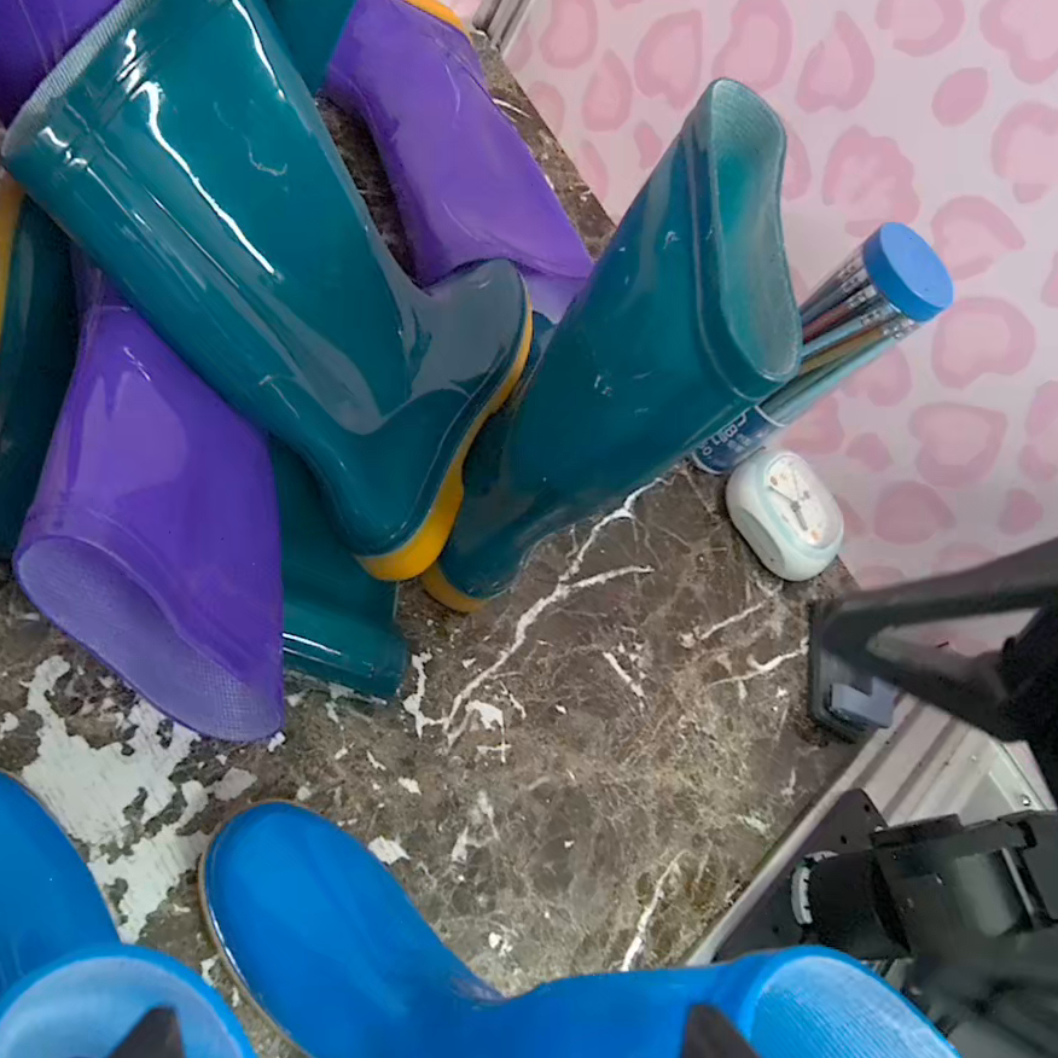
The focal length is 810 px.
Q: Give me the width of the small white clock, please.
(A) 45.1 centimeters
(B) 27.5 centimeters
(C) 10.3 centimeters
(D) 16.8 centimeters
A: C
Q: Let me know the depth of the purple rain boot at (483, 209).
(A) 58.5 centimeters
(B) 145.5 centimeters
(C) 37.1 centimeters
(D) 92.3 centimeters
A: A
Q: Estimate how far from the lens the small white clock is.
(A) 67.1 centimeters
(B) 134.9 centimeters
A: A
